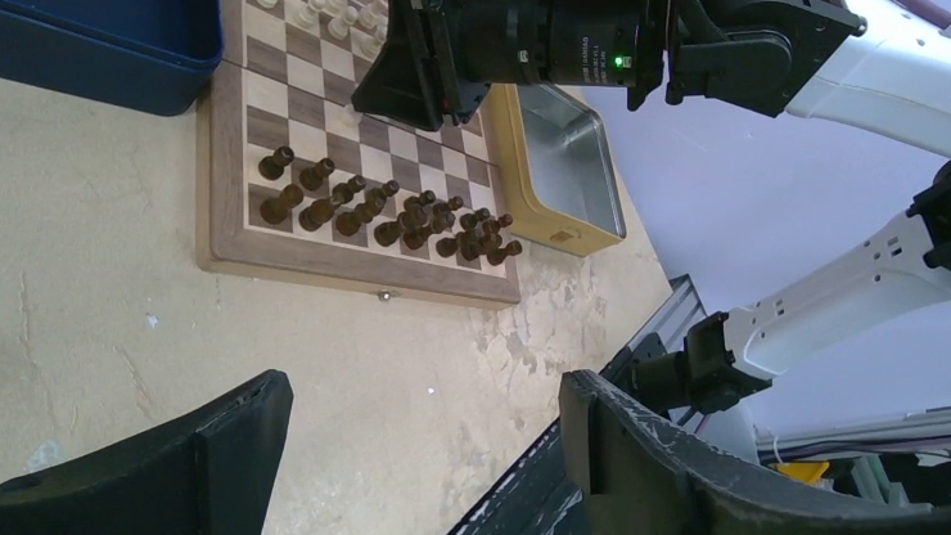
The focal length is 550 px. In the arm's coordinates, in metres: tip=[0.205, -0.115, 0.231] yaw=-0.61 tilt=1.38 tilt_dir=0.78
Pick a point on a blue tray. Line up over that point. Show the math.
Blue tray: at (109, 39)
Going straight down, the gripper lands at: (162, 476)
Gap right in the picture ≈ -0.095 m
Gap up in the picture ≈ 0.204 m
Picture right, in the arm's axes = (cos(yaw), sin(yaw)) = (cos(-0.61), sin(-0.61)) = (0.820, -0.573)
Picture up, in the arm's axes = (-sin(yaw), cos(yaw)) = (0.573, 0.820)
Move = gap right × picture right + gap up × picture up = -0.095 × (0.820, -0.573) + 0.204 × (0.573, 0.820) = (0.039, 0.222) m
Target = tip + move = (0.205, -0.115) + (0.039, 0.222) = (0.244, 0.107) m
Distance to move = √(0.039² + 0.222²) = 0.225 m
Already lined up (within 0.02 m)? 0.225 ≥ 0.02, so no
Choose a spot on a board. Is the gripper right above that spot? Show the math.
Board: at (291, 71)
Going straight down, the gripper lands at: (162, 476)
Gap right in the picture ≈ 0.011 m
Gap up in the picture ≈ 0.287 m
Picture right, in the arm's axes = (cos(yaw), sin(yaw)) = (cos(-0.61), sin(-0.61)) = (0.820, -0.573)
Picture up, in the arm's axes = (-sin(yaw), cos(yaw)) = (0.573, 0.820)
Move = gap right × picture right + gap up × picture up = 0.011 × (0.820, -0.573) + 0.287 × (0.573, 0.820) = (0.173, 0.229) m
Target = tip + move = (0.205, -0.115) + (0.173, 0.229) = (0.378, 0.114) m
Distance to move = √(0.173² + 0.229²) = 0.287 m
Lined up (within 0.02 m)? 0.287 ≥ 0.02, so no
